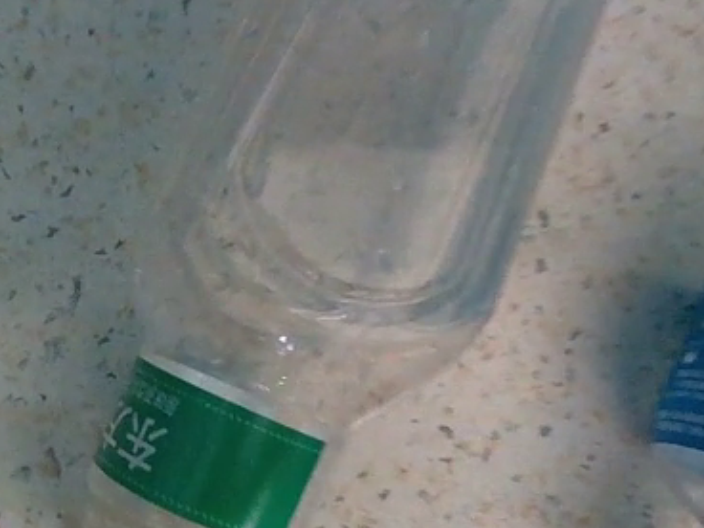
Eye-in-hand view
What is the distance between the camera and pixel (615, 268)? 18.7 cm
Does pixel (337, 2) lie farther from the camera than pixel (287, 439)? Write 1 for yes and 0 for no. 1
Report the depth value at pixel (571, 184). 18.6 cm
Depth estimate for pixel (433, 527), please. 16.9 cm
